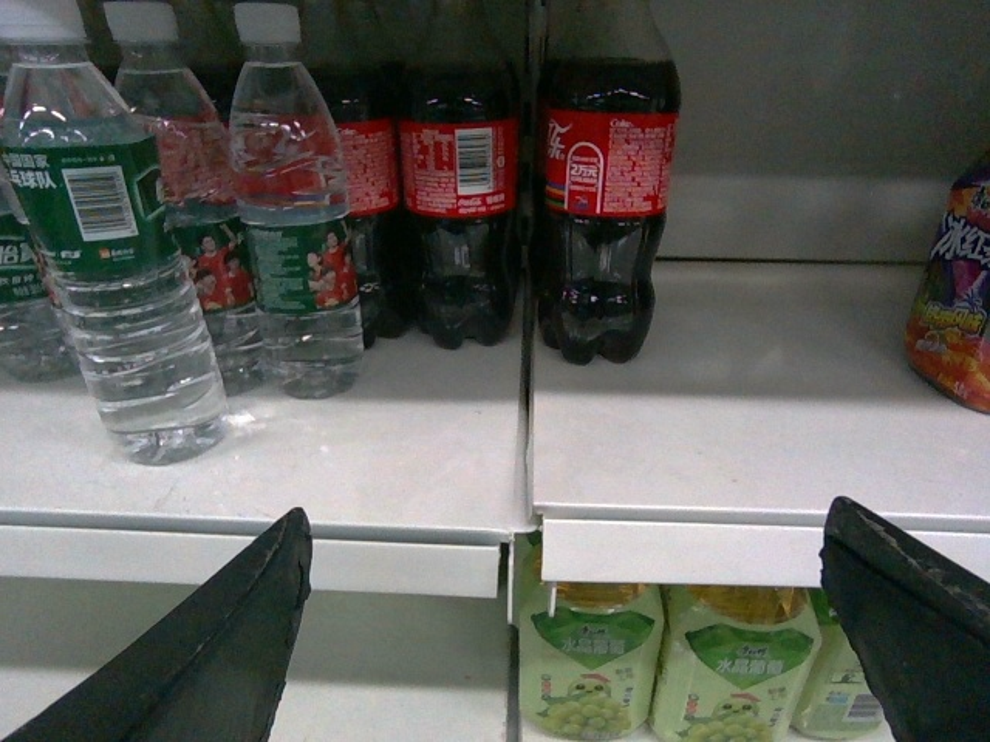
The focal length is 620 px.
**teleop check: sideways distance from claw to the snack bag at (952, 309)? Reply in plain English.**
About 26.0cm to the right.

**Is the gripper going to be short of the snack bag at (952, 309) even after moving 50cm in the direction it points? True or false?**
False

